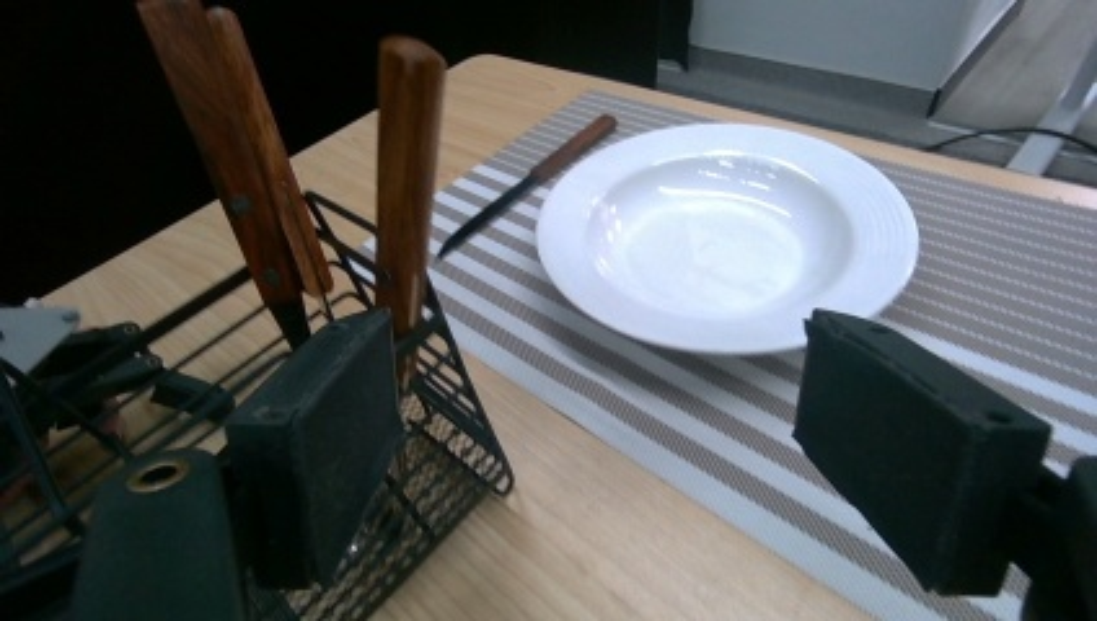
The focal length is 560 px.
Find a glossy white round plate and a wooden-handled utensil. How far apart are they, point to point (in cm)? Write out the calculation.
Glossy white round plate: at (720, 226), depth ≈ 36.7 cm
Wooden-handled utensil: at (412, 65), depth ≈ 12.1 cm
Offset in the image plane ≈ 14.2 cm
Depth offset = 36.7 − 12.1 = 24.6 cm
Straight-line distance = √(offset in the image plane² + depth offset²) = √(14.2² + 24.6²) = 28.4 cm
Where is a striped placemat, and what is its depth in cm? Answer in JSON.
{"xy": [994, 304], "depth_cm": 30.0}
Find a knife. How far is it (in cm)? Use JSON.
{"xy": [598, 128], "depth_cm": 47.3}
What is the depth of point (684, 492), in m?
0.254
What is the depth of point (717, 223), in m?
0.369
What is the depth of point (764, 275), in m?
0.331
